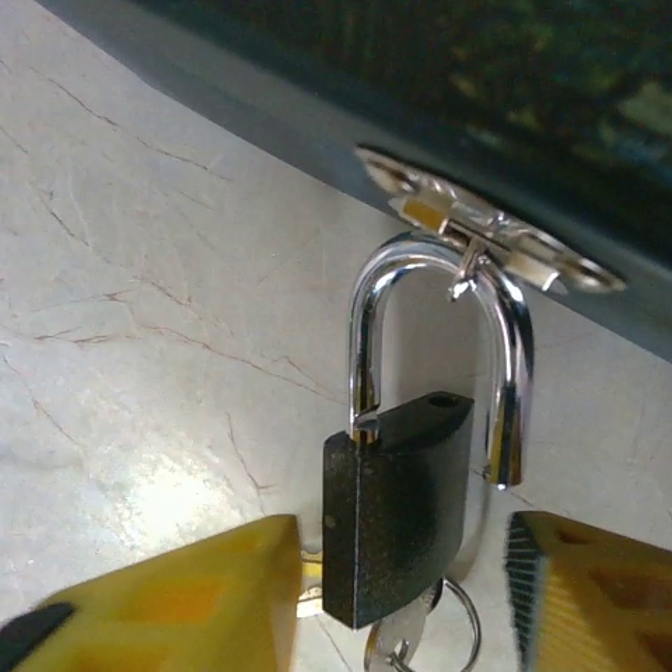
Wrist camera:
[request] If this image were a map with north pointing up, which of the padlock at (396, 522) or the key at (399, 647) would lie further north? Return JSON.
[reply] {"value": "the padlock"}
[request] Treating the picture as a map oriented with south at the top, which is further south: the padlock at (396, 522) or the key at (399, 647)? Return JSON.
[reply] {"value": "the padlock"}
